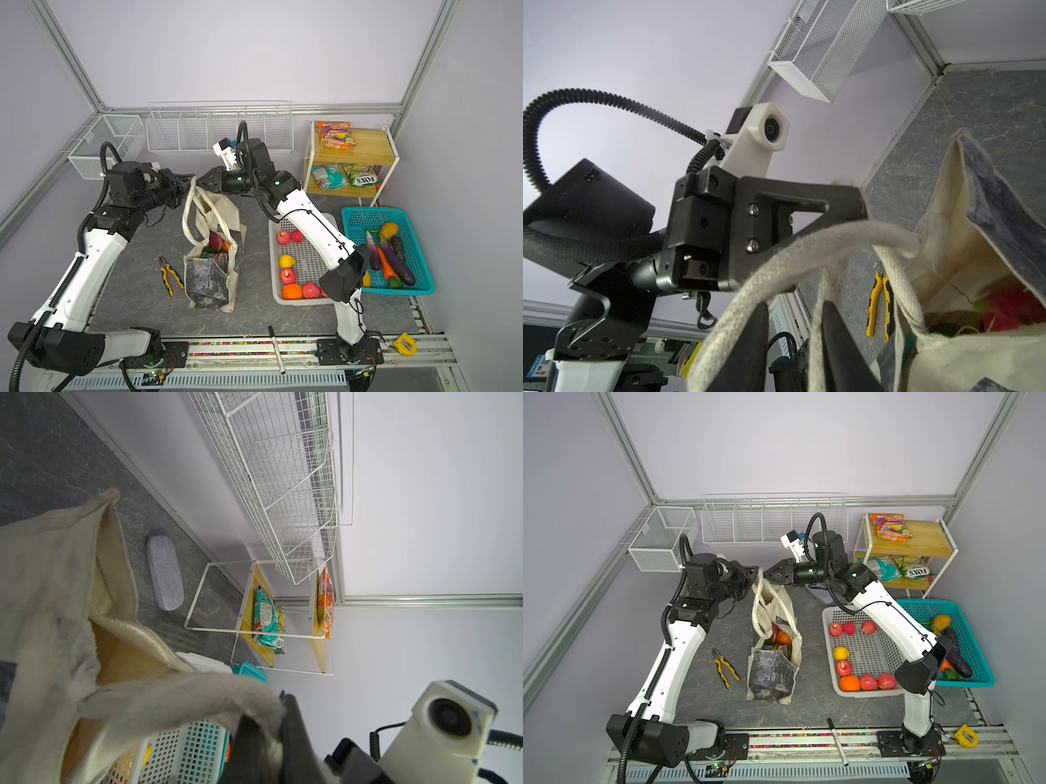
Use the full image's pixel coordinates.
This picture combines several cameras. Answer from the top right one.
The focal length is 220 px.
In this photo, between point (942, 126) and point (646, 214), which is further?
point (942, 126)

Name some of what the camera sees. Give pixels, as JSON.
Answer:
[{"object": "raised handle", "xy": [833, 238]}]

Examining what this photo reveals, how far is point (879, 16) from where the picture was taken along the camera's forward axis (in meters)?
0.353

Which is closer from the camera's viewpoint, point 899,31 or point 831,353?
point 831,353

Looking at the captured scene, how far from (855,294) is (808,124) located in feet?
1.347

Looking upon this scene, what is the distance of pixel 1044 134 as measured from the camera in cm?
34.5

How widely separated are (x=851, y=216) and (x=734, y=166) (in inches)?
3.98

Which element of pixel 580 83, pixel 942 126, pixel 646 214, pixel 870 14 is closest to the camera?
pixel 646 214

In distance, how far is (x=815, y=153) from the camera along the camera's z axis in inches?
23.63

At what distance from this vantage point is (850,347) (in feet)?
0.234

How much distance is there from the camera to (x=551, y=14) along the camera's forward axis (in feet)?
1.219

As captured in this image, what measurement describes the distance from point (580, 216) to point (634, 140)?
15.52 inches

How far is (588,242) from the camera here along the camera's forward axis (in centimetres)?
14.8

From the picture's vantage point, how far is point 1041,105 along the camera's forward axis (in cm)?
36.2

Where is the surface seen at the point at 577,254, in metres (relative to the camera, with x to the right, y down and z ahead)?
(-0.126, 0.033, 0.142)

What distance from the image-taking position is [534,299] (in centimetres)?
55.1

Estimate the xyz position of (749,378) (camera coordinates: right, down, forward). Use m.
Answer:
(-0.009, 0.047, 0.063)
